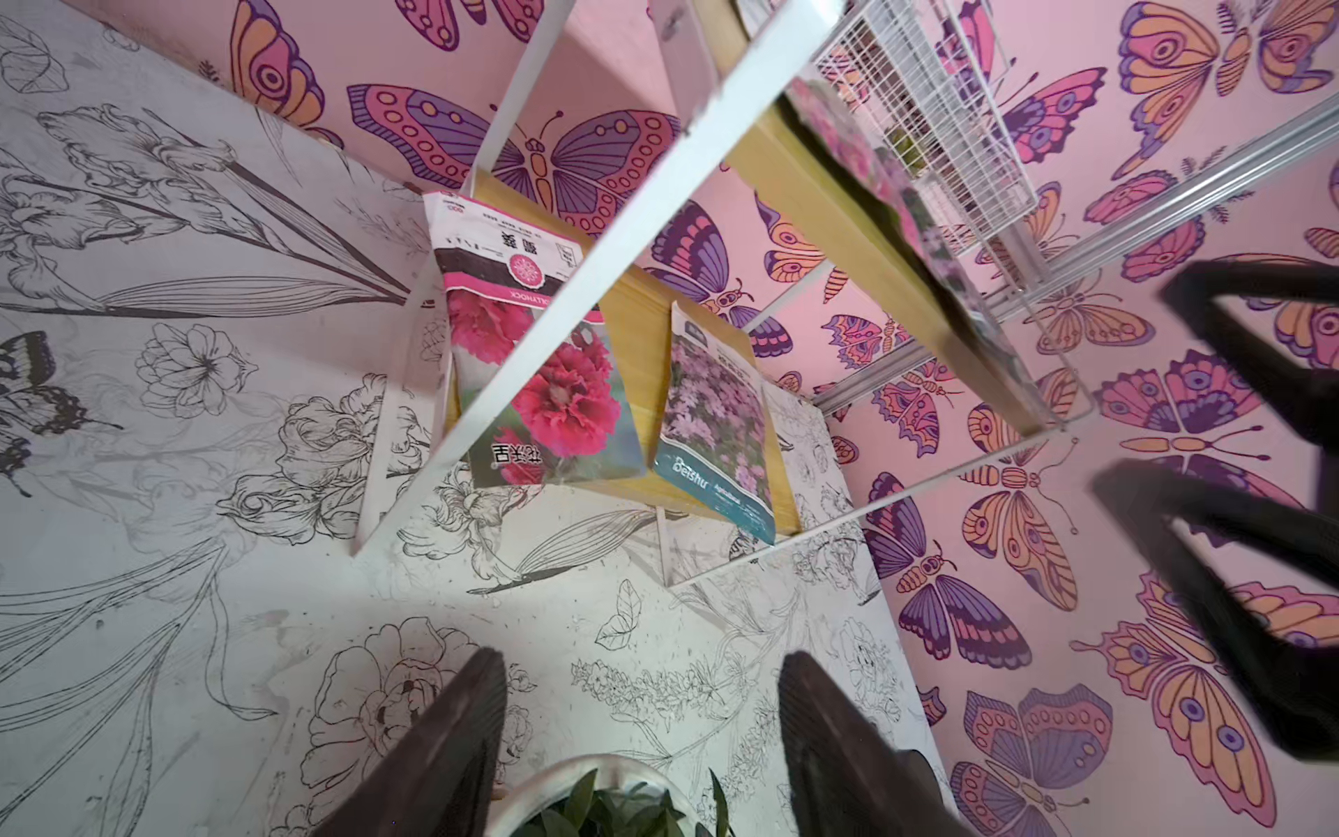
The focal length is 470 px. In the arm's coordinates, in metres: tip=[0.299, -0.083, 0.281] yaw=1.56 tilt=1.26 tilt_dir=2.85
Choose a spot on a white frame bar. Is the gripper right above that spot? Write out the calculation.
White frame bar: pixel (778, 54)
Where the gripper would land: (329, 769)
Offset right in the image ~ -0.029 m, after correcting for the viewing angle (in raw pixels, the point is right of the landing spot)
Offset up in the image ~ 0.088 m
Image right, in the arm's axes = (cos(yaw), sin(yaw)) = (cos(1.56), sin(1.56)) = (0.011, 1.000)
Image up, in the arm's axes = (-sin(yaw), cos(yaw)) = (-1.000, 0.011)
Move = offset right * image right + offset up * image up = -0.029 * (0.011, 1.000) + 0.088 * (-1.000, 0.011) = (-0.088, -0.028) m
Target = tip + move = (0.299, -0.083) + (-0.088, -0.028) = (0.211, -0.111) m
Distance to move = sqrt((-0.088)**2 + (-0.028)**2) = 0.092 m
Lined up (within 0.02 m)? 0.092 >= 0.02, so no
